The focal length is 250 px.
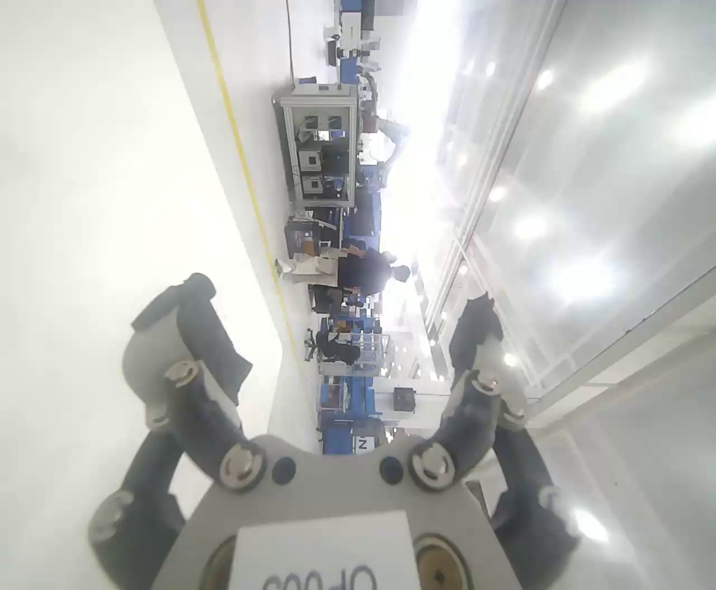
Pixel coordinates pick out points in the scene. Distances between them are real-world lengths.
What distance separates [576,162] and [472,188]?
2114 millimetres

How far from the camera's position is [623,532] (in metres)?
3.703

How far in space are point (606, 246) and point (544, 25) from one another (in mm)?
3825

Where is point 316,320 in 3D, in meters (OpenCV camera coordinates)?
(-0.655, 0.648, 5.798)

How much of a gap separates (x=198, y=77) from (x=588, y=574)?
25.269 feet

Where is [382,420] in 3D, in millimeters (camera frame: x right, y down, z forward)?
(993, 3282, 6426)

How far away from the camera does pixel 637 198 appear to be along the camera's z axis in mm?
3323

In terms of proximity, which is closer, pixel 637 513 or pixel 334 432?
pixel 637 513

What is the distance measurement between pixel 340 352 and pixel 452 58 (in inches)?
269.18

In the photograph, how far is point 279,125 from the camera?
2.883 metres

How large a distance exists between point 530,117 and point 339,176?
4128 millimetres

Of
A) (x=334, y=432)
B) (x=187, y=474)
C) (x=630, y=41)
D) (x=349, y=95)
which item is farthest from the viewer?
(x=334, y=432)

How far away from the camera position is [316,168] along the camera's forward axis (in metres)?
3.136

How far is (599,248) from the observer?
151.28 inches

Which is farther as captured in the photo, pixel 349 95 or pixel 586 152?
pixel 586 152

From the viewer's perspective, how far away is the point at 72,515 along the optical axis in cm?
24.0

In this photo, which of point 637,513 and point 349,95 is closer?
point 349,95

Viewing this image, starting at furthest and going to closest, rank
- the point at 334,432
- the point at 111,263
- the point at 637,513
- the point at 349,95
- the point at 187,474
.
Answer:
1. the point at 334,432
2. the point at 637,513
3. the point at 349,95
4. the point at 187,474
5. the point at 111,263

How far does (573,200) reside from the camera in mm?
4120

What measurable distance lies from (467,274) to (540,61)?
4.349m

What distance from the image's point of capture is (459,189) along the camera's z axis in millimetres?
6566

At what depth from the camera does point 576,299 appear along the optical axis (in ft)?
14.038

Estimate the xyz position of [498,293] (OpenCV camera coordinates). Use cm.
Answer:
(368.4, -0.5, 595.2)
